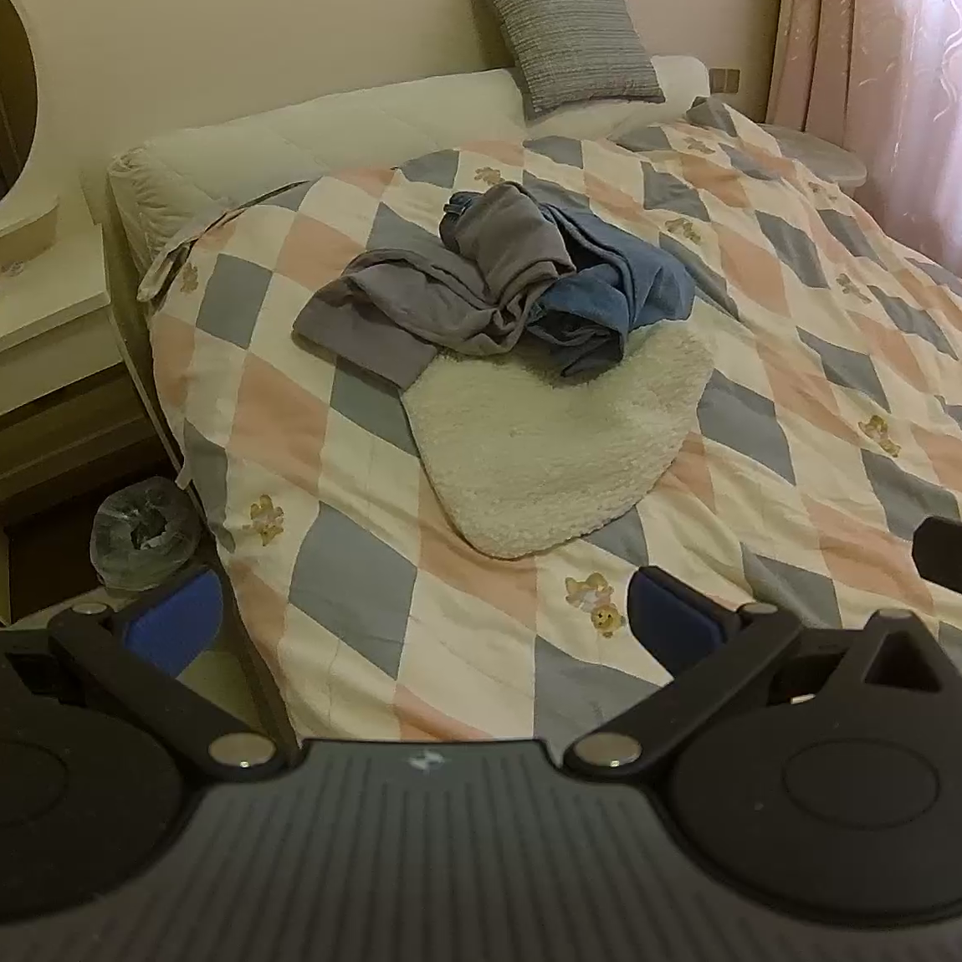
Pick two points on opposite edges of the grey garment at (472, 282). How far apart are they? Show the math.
Physical size ≈ 30.6 cm
Endpoints: (333, 353), (561, 238)
Apparent size = √((561 − 333)² + (353 − 238)²) = 255 px
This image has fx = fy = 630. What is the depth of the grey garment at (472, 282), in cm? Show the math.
Depth = focal length × physical size / apparent size = 630 × 30.6 / 255 = 75.6 cm
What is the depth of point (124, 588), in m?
1.16
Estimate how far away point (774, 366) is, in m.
0.80
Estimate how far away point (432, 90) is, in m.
1.17
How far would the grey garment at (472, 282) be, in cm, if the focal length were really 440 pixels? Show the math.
Depth = focal length × physical size / apparent size = 440 × 30.6 / 255 = 52.8 cm
